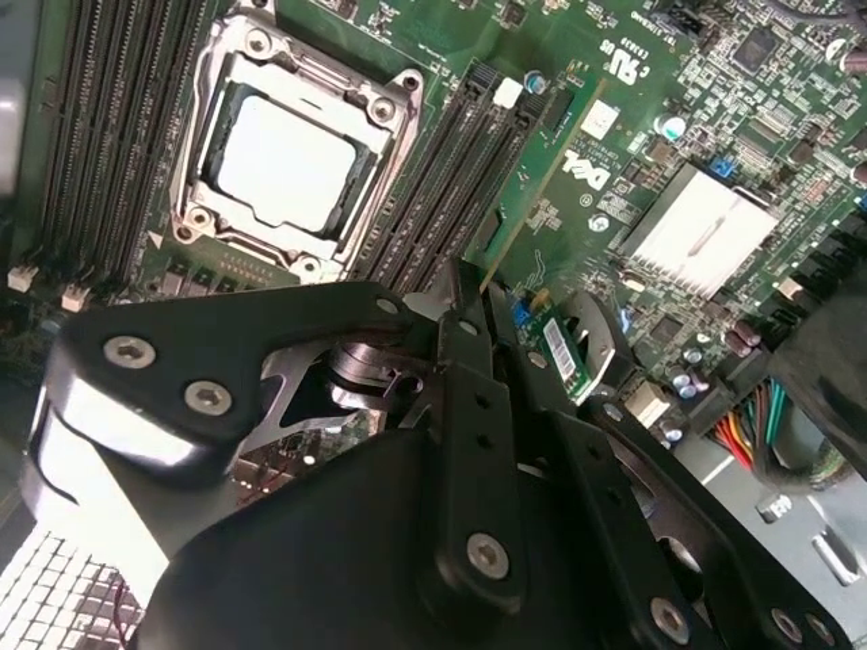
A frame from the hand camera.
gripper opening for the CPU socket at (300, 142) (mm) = 76
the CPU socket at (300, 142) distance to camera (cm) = 19
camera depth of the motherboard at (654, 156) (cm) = 20
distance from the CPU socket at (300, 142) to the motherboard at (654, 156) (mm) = 134
